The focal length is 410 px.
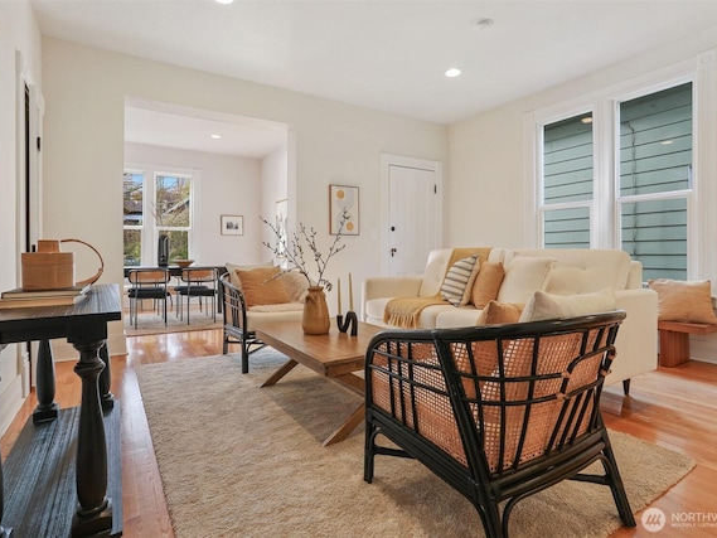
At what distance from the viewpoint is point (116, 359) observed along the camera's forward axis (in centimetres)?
347

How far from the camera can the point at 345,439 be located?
6.41ft

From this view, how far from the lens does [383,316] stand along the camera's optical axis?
11.8ft

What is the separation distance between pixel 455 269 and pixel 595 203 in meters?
1.87

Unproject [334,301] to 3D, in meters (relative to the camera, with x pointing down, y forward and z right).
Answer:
(0.40, 5.05, -0.30)

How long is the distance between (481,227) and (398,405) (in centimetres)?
441

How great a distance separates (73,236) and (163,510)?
2.99 metres

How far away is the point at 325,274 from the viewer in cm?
489

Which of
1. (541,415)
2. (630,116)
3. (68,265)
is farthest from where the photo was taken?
(630,116)

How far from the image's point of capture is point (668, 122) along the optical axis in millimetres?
3742

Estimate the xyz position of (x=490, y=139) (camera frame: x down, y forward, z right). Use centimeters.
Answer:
(-167, 532, 171)

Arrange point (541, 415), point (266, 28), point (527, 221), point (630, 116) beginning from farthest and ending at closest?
point (527, 221) → point (630, 116) → point (266, 28) → point (541, 415)

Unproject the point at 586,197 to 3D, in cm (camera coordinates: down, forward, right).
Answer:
(-76, 437, 242)

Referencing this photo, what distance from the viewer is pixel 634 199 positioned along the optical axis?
156 inches

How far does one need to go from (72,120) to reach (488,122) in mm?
4582

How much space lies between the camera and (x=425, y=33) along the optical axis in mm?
3460

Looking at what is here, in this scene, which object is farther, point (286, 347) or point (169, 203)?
point (169, 203)

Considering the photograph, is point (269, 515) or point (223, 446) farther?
point (223, 446)

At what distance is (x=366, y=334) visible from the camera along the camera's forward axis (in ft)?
8.18

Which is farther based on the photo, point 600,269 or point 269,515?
point 600,269

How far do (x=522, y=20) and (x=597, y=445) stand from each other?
323 centimetres

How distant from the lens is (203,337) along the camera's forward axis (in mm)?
4443

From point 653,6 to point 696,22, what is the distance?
54 centimetres
